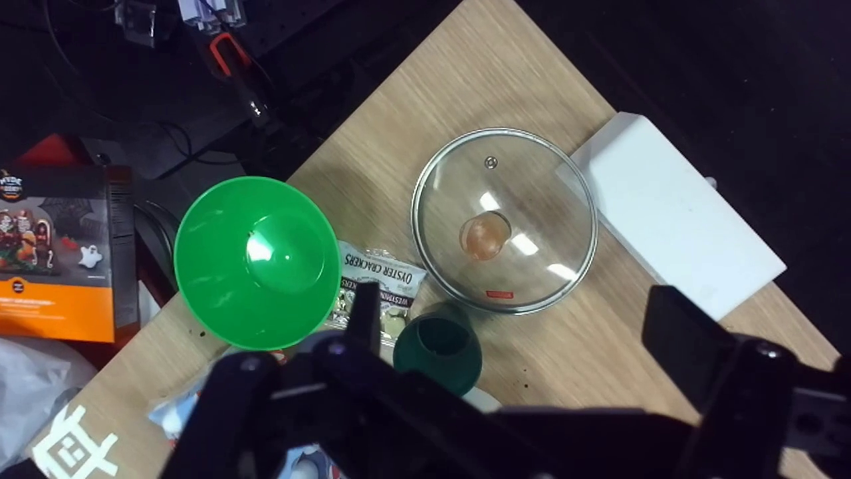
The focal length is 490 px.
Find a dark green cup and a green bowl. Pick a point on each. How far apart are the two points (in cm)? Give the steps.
Dark green cup: at (439, 350), depth ~ 46.0 cm
Green bowl: at (258, 267), depth ~ 50.6 cm
Gap across the image ~ 20.1 cm
Depth gap = 50.6 - 46.0 = 4.6 cm
Straight-line distance = sqrt(gap across the image**2 + depth gap**2) = sqrt(20.1**2 + 4.6**2) = 20.6 cm
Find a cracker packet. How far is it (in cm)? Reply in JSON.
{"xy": [370, 265], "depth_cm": 48.6}
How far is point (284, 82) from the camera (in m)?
0.499
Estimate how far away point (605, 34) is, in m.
1.159
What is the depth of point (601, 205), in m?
0.407
